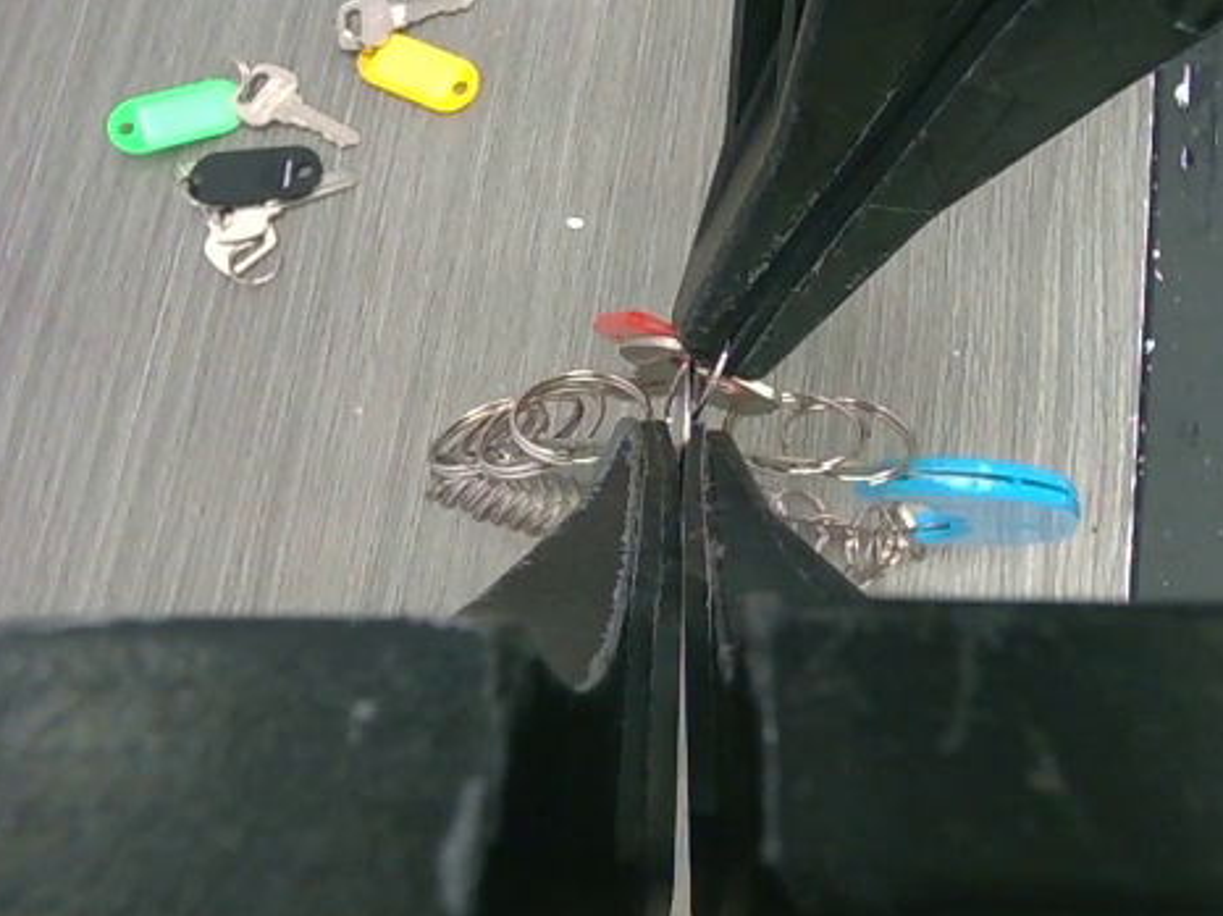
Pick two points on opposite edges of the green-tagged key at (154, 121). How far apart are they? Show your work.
Real size: about 4.6 cm
Edges: (108, 133), (236, 102)
Size in the image = sqrt((236 - 108)^2 + (133 - 102)^2) = 132 px
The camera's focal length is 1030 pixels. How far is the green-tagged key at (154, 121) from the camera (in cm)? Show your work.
Depth = focal length * real size / size in the image = 1030 * 4.6 / 132 = 35.9 cm
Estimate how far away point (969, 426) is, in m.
0.323
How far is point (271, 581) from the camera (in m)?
0.330
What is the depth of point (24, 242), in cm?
37.1
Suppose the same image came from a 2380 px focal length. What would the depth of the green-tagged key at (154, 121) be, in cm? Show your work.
Depth = focal length * real size / size in the image = 2380 * 4.6 / 132 = 82.9 cm
